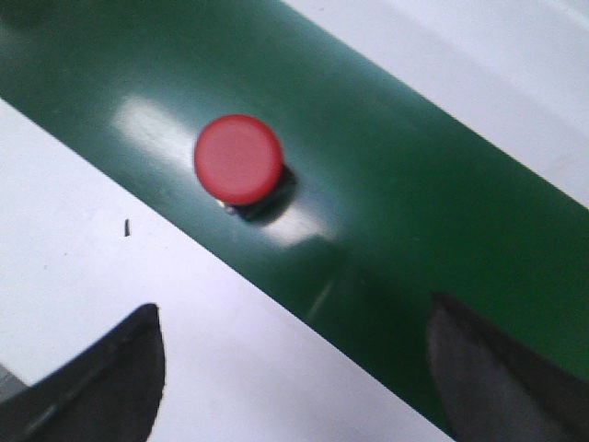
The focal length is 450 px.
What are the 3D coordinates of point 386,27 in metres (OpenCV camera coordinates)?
(0.070, -0.136, 0.338)

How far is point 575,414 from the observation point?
6.4 centimetres

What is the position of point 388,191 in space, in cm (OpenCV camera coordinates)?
(5.5, -1.1, 25.7)

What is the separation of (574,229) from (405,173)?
0.321 feet

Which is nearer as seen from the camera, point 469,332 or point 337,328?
point 469,332

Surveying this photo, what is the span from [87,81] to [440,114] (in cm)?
20.7

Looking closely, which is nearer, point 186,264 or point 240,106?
point 240,106

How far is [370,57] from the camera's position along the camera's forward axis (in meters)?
0.34

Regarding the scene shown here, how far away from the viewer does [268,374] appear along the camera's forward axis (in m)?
0.32

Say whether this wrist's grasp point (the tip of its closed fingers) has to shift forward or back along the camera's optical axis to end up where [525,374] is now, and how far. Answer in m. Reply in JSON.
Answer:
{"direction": "back", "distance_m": 0.040}

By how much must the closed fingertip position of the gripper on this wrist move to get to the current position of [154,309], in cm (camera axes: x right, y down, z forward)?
(-3.6, -0.8, -0.8)

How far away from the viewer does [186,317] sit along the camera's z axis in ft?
1.06

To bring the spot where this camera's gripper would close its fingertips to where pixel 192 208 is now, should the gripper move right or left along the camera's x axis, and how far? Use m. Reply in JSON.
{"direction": "left", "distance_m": 0.059}

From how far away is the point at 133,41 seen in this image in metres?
0.27

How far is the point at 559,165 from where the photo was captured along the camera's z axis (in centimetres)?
32.6

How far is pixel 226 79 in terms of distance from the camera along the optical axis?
26.9 cm

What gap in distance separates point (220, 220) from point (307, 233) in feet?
0.17

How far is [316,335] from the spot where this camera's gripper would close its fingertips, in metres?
0.21

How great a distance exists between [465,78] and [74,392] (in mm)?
331

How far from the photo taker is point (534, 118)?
1.083ft

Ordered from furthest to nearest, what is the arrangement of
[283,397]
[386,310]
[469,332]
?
[283,397]
[386,310]
[469,332]

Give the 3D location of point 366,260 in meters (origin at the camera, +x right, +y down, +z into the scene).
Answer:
(0.042, 0.028, 0.254)

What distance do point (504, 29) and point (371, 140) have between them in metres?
0.17

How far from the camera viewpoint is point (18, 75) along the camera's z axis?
271mm

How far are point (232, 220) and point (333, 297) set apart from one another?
0.07 metres

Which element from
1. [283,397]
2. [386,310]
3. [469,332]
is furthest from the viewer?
[283,397]

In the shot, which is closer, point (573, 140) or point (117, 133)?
point (117, 133)
